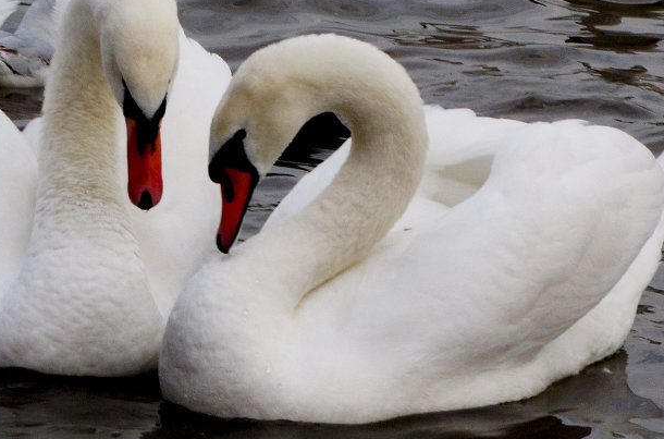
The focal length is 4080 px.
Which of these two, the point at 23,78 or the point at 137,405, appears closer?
the point at 137,405

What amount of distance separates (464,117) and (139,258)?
1.72 metres

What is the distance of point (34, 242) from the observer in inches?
561

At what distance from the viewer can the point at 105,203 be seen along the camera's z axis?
14346mm

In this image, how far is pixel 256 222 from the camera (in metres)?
17.1

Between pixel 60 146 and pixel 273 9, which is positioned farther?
pixel 273 9

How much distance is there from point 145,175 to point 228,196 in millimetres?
290

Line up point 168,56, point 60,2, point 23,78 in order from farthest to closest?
point 23,78 > point 60,2 > point 168,56

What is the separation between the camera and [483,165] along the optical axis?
1488 centimetres

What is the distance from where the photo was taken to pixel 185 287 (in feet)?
45.3

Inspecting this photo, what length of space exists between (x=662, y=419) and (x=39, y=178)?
256 cm

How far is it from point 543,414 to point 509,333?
1.97 ft

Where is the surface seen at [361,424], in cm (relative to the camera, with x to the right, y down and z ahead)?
(10, 67, 1343)

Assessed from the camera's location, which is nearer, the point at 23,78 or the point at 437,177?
the point at 437,177

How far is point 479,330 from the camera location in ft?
43.7

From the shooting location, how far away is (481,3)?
2254 centimetres

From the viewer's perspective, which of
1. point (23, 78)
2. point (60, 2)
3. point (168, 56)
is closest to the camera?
point (168, 56)

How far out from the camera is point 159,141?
13.8 meters

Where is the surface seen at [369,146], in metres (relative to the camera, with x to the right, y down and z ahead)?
(0.13, -0.25, 13.85)

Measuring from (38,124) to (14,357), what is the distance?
237 cm

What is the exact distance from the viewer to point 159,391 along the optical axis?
46.5 feet

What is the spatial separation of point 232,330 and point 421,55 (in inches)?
308

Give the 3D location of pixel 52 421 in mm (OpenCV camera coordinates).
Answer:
(-914, 660, 13383)
